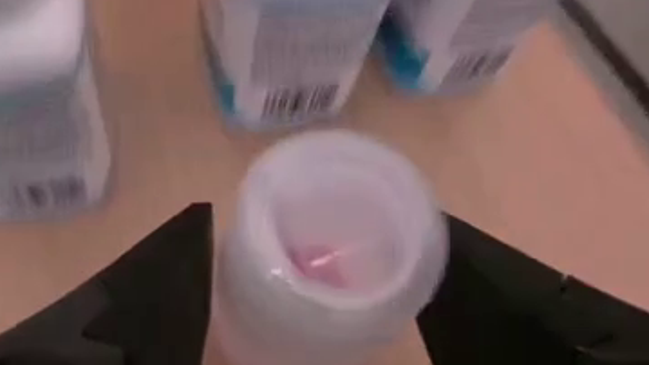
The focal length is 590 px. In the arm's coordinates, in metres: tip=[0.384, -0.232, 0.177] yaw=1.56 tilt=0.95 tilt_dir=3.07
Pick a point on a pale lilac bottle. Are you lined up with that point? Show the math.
Pale lilac bottle: pixel (322, 230)
Spot straight below the gripper: (306, 222)
Offset right in the image: about 0.000 m
Offset up in the image: about -0.007 m
Image right, in the arm's axes = (cos(yaw), sin(yaw)) = (cos(1.56), sin(1.56)) = (0.011, 1.000)
Image up, in the arm's axes = (-sin(yaw), cos(yaw)) = (-1.000, 0.011)
Move = offset right * image right + offset up * image up = 0.000 * (0.011, 1.000) + (-0.007) * (-1.000, 0.011) = (0.007, 0.000) m
Goal = tip + move = (0.384, -0.232) + (0.007, 0.000) = (0.391, -0.232) m
Length of the move = sqrt(0.007^2 + 0.000^2) = 0.007 m
Lined up (within 0.02 m)? 0.007 < 0.02, so yes
